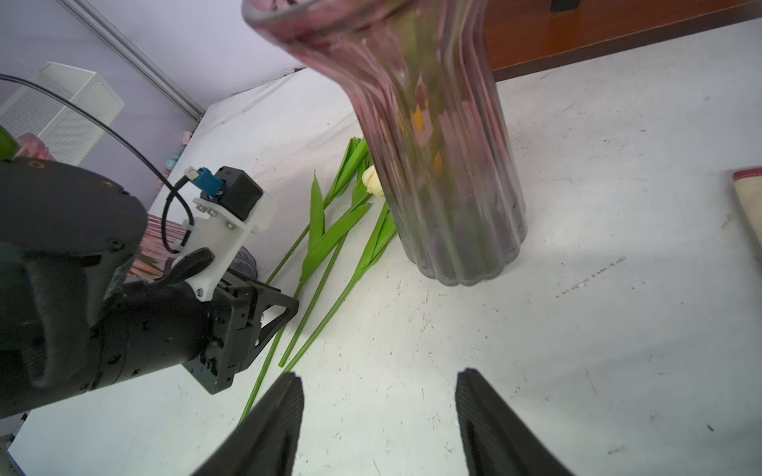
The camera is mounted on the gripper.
How far ahead, along the approach direction, is the stem at (284, 359) from the gripper fingers?
Answer:
Looks like 127 millimeters.
The gripper needs to line up with the stem at (284, 359); what side-to-side move does that take?
Answer:
About 96 millimeters left, I think.
